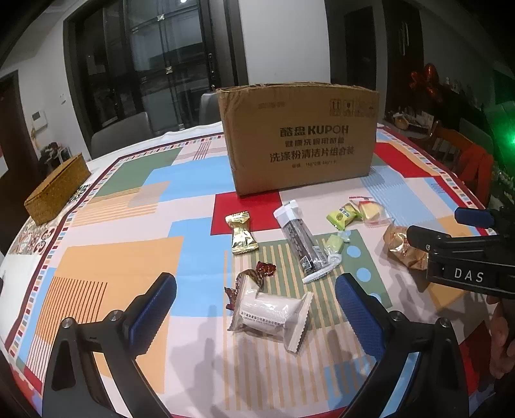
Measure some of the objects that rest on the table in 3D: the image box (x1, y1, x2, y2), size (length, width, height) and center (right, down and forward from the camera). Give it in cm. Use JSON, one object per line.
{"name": "white wrapped snack", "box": [228, 269, 313, 352], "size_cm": [6.5, 5.6, 3.0], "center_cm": [1.0, 8.1, 14.8]}
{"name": "clear plastic snack packet", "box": [274, 200, 328, 275], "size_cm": [9.4, 2.8, 1.7], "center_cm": [4.5, 3.1, 21.4]}

